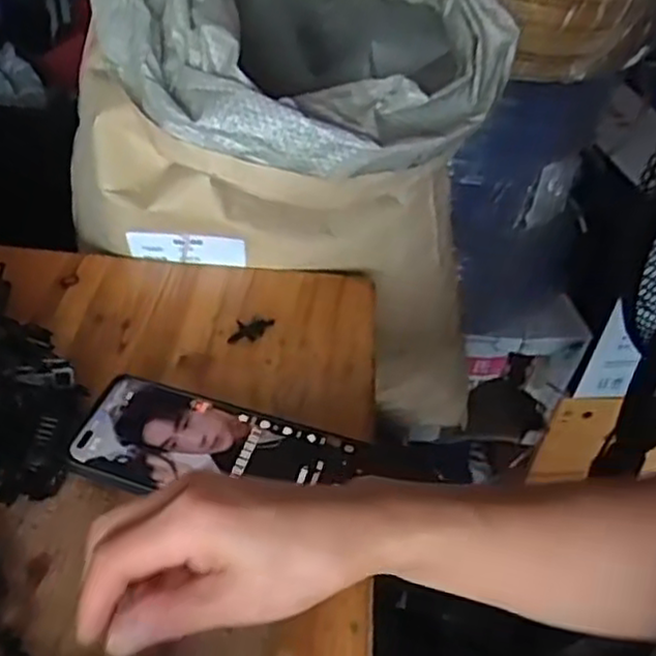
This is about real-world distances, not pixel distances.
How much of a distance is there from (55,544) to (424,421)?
48.0 centimetres

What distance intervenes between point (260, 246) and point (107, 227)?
0.123m

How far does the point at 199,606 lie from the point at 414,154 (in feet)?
1.159

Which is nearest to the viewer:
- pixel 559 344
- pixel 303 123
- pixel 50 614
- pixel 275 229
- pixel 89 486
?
pixel 50 614

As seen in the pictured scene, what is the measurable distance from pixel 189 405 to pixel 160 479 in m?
0.061

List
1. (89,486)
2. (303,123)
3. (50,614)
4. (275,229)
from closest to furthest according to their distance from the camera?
(50,614), (89,486), (303,123), (275,229)

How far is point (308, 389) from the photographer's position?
0.476 metres

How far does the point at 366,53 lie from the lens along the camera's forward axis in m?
0.790

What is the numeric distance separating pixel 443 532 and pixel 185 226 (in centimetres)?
32.3

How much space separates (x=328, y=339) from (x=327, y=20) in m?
0.369

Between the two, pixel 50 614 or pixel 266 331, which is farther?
pixel 266 331

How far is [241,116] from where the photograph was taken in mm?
480

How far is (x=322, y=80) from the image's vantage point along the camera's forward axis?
0.848 metres

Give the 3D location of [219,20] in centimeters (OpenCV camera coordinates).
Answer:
(-7.4, -19.3, 49.7)

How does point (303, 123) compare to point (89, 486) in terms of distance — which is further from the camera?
point (303, 123)

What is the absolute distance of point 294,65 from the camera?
833 mm

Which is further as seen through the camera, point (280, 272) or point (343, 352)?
point (280, 272)

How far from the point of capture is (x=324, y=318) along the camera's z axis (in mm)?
523

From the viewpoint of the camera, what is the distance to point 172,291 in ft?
1.788

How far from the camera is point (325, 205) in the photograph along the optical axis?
0.531m

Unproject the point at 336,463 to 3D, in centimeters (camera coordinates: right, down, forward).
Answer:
(0.4, 7.7, 39.8)

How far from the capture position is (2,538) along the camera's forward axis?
1.125 ft

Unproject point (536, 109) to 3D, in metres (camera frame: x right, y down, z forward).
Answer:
(0.198, -0.207, 0.807)
